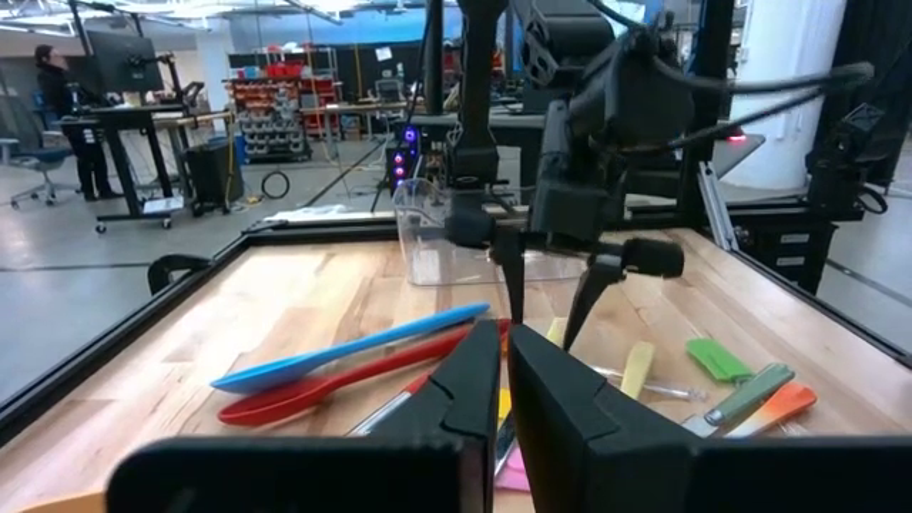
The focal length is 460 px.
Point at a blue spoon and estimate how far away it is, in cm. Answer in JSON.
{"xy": [282, 371], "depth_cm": 37.5}
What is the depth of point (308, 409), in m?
0.368
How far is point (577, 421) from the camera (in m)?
0.063
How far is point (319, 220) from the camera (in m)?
0.756
